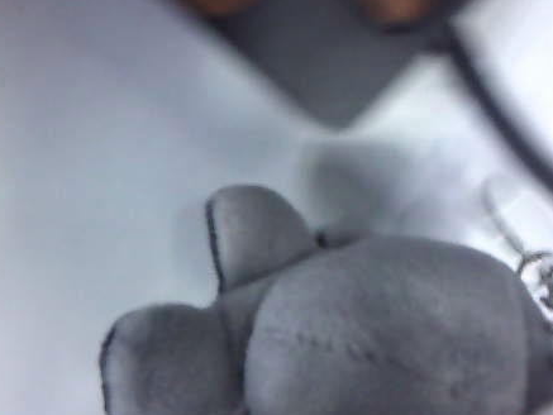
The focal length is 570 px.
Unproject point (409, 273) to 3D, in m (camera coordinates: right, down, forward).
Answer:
(0.019, 0.010, 0.083)

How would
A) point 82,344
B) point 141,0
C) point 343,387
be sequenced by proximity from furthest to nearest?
point 82,344
point 141,0
point 343,387

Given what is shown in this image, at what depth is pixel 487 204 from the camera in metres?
0.138

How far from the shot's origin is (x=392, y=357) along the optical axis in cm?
7.7

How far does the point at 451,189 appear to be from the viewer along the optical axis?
13.7cm

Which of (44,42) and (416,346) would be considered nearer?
(416,346)

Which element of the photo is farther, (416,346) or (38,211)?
(38,211)

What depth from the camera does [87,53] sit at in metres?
0.123

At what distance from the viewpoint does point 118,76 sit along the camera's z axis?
0.409 feet

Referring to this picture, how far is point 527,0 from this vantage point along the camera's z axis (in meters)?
0.122

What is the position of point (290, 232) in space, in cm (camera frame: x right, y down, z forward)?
(0.3, 0.4, 10.4)

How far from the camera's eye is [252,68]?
11.9 centimetres

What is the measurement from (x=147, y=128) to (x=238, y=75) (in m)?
0.024

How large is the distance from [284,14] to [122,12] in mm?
42

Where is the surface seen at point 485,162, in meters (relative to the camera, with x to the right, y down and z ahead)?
(0.049, -0.011, 0.135)

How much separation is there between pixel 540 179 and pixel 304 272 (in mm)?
73

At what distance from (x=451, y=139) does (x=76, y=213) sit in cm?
8.9

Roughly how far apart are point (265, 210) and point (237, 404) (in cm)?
3.4

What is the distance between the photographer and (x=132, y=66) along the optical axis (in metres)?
0.124

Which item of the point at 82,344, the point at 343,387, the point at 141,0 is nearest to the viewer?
the point at 343,387

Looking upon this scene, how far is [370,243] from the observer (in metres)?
0.091

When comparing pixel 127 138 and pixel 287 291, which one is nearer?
pixel 287 291

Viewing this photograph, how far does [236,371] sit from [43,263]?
0.237 feet
